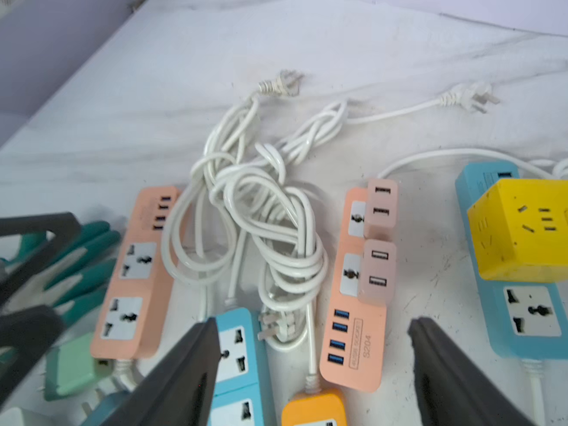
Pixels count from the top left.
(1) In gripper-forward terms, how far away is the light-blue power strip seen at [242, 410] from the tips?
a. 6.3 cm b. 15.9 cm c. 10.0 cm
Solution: a
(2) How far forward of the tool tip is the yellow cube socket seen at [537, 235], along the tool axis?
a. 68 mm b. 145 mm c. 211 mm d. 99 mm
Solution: d
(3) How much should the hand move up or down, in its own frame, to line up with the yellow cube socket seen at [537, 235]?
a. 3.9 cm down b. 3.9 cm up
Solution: a
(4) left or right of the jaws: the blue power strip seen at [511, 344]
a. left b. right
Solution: b
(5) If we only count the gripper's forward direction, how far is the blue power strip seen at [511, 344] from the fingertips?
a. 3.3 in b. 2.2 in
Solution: a
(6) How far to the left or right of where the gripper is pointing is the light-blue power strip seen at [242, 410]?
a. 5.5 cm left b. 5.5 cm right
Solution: a
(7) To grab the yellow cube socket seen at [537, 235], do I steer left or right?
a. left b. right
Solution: b
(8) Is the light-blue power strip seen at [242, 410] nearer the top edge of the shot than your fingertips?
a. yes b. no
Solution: b
